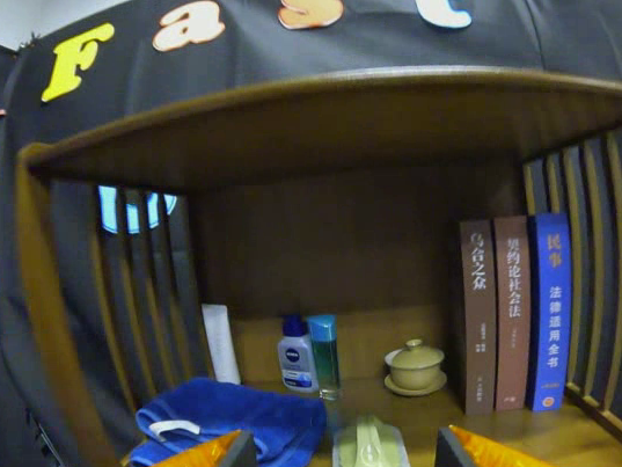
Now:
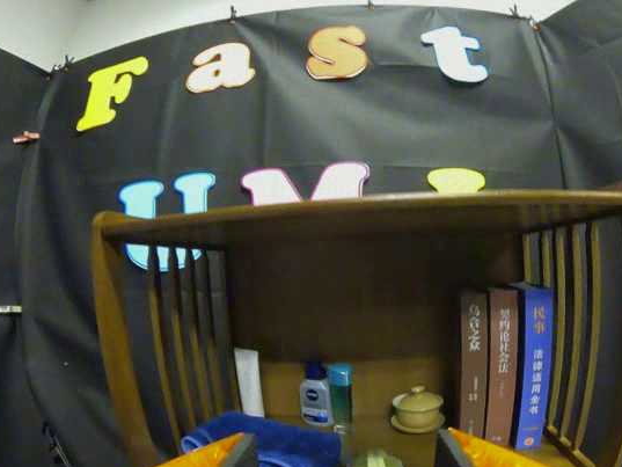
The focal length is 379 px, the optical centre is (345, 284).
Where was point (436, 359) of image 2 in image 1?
[433, 308]
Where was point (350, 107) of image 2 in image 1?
[326, 54]
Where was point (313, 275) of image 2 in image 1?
[286, 217]
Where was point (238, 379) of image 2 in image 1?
[207, 340]
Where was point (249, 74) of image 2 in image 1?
[218, 29]
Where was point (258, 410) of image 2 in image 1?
[232, 376]
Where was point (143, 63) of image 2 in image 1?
[108, 29]
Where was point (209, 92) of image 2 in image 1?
[176, 49]
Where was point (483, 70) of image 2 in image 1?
[466, 16]
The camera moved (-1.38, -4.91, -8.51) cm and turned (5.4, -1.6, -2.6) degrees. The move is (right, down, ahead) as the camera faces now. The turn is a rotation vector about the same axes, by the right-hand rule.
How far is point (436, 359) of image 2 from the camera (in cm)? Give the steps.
Same point in image 1: (433, 308)
Lens distortion: too large to triangulate
Depth ~ 65.1 cm
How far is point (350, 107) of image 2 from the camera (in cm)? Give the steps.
Same point in image 1: (326, 54)
Lens distortion: too large to triangulate
Depth ~ 108.3 cm
